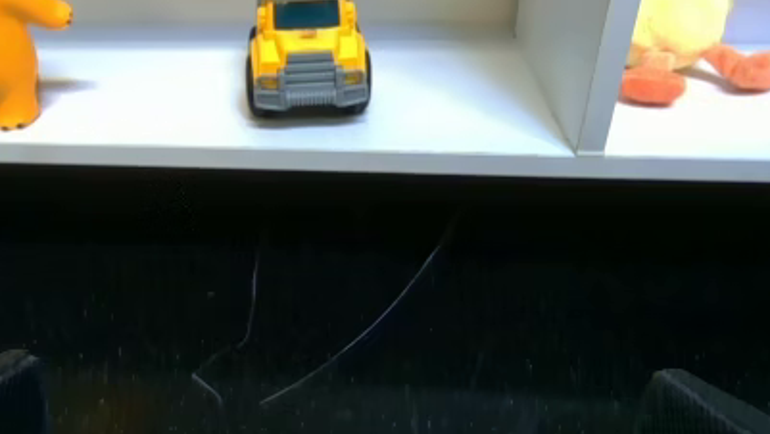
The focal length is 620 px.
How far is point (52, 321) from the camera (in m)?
0.33
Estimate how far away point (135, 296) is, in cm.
35.1
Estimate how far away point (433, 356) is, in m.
0.30
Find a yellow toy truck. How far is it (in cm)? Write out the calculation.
Location: (308, 62)
Opposite edges: (251, 32), (360, 30)
Size in pixels = sqrt((360 - 251)^2 + (32 - 30)^2) = 109 px
Physical size ≈ 5.6 cm
Depth = focal length * physical size / size in pixels = 620 * 5.6 / 109 = 31.9 cm
